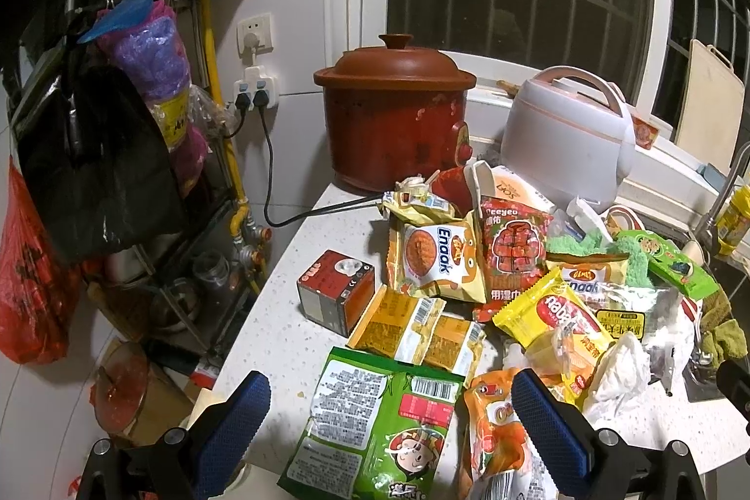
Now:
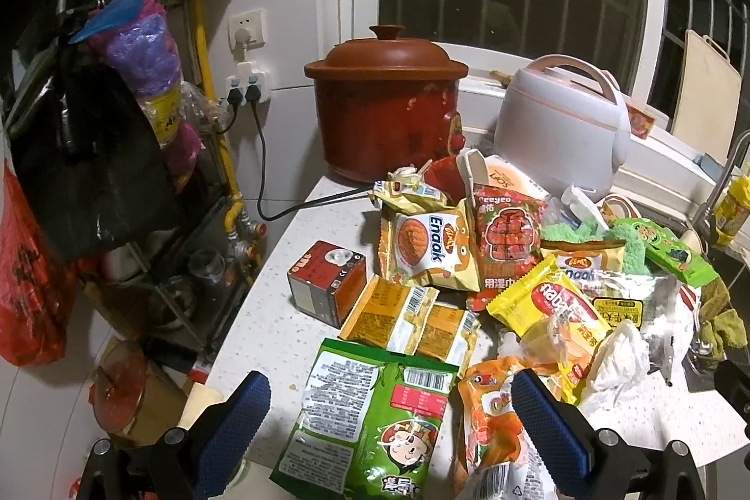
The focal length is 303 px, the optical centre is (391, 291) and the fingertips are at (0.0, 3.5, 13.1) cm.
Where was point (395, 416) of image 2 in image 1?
[403, 424]
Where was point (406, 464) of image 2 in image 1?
[412, 471]
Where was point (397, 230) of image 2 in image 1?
[406, 241]
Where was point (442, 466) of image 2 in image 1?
[447, 474]
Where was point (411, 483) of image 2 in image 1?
[417, 489]
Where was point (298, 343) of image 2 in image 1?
[306, 351]
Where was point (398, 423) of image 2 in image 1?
[405, 431]
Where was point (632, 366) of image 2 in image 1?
[633, 377]
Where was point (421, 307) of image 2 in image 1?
[429, 318]
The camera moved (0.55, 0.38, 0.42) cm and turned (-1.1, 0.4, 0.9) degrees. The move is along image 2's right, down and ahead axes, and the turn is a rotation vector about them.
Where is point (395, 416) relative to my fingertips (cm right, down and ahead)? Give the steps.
In image 1: (403, 424)
Lens distortion: small
Without the rotation = (403, 424) rotated by (1.1, -0.4, -0.9) degrees = (403, 417)
Shift in x = 403 - 395 = 8 px, too small to triangulate
Estimated depth: about 19.4 cm
Right of the camera: about 0.2 cm
Down from the camera: about 8.5 cm
From the fingertips = (right, down, depth) - fingertips = (0.2, 8.5, 19.4) - (0.0, 3.5, 13.1) = (0.2, 5.0, 6.3) cm
Is that point where the fingertips would close? no
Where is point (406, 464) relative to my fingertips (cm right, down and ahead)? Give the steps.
In image 1: (412, 471)
Lens distortion: too large to triangulate
Estimated depth: about 17.5 cm
Right of the camera: about 0.9 cm
Down from the camera: about 11.3 cm
From the fingertips = (right, down, depth) - fingertips = (0.9, 11.3, 17.5) - (0.0, 3.5, 13.1) = (0.9, 7.8, 4.4) cm
Is that point where the fingertips would close? no
